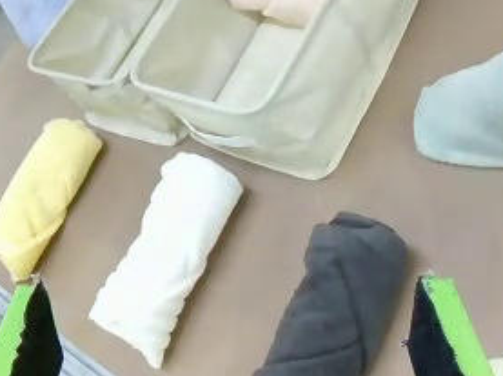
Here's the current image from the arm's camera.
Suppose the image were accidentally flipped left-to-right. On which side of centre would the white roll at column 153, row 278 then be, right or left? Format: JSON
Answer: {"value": "right"}
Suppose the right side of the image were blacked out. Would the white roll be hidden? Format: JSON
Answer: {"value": "no"}
